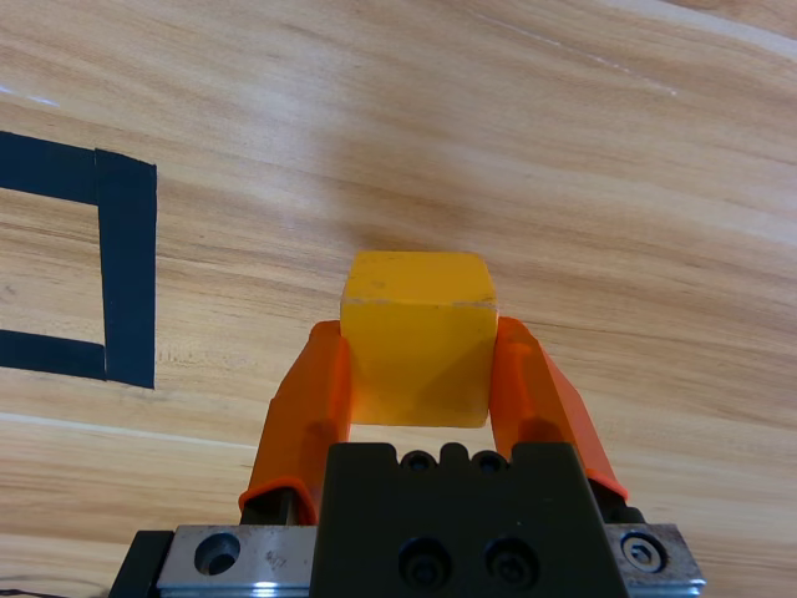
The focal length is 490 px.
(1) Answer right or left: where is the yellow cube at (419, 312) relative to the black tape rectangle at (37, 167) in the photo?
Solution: right
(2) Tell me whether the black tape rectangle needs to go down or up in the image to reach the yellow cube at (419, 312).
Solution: down
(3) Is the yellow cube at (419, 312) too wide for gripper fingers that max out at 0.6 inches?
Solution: Yes
